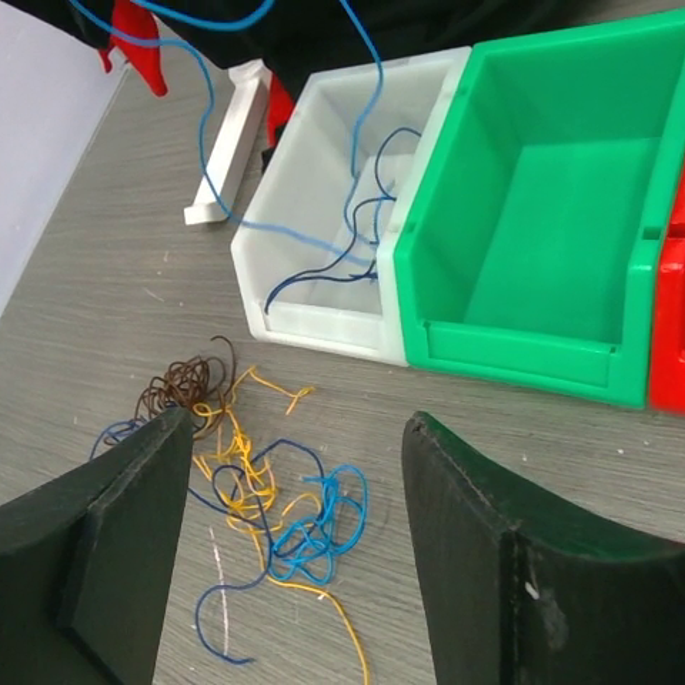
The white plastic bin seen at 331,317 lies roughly 223 millimeters from the fingertips.
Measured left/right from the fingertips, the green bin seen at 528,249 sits 135 millimeters to the right.
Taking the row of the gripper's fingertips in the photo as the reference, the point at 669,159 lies above it.
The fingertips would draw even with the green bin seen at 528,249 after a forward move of 195 millimeters.
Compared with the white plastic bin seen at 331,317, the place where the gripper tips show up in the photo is lower.
